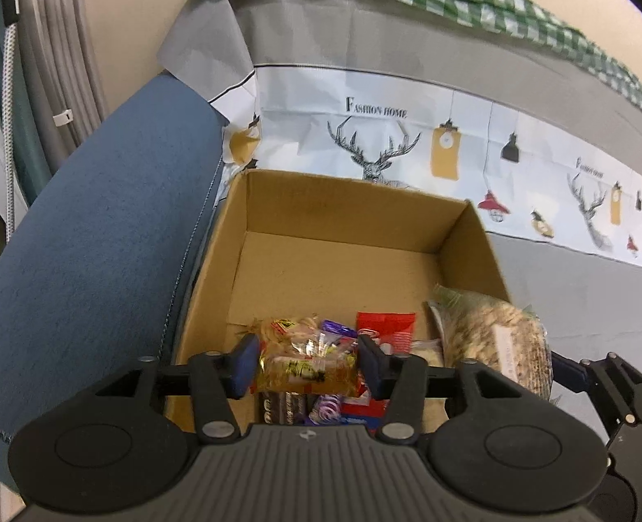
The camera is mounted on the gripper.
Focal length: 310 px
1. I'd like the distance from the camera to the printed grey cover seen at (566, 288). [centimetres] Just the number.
41.0
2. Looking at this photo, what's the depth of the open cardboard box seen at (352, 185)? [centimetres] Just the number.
31.1
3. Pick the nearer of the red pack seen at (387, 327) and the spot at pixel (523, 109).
red pack seen at (387, 327)
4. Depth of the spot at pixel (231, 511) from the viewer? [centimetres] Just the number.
3.5
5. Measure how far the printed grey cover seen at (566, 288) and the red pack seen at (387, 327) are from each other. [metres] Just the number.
0.385
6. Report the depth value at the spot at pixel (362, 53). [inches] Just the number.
16.9
